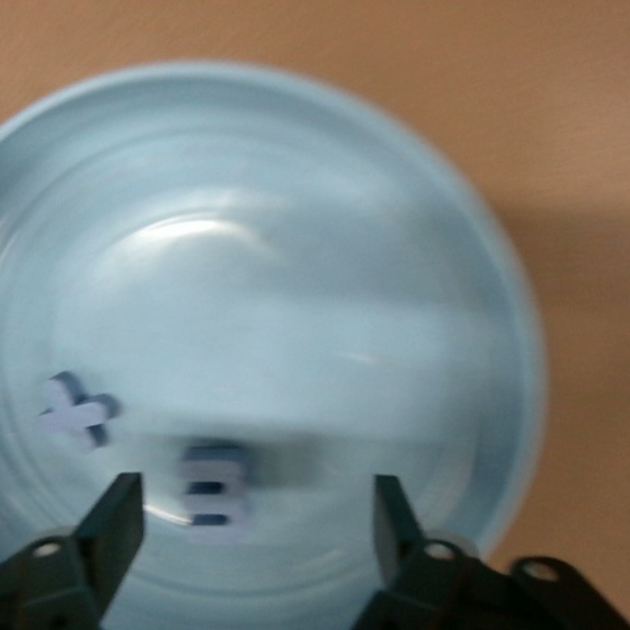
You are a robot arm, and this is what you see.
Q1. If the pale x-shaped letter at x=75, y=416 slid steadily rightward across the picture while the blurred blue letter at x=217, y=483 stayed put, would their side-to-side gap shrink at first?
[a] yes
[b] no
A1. a

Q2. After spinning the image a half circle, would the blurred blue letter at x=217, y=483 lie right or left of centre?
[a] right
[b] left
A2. a

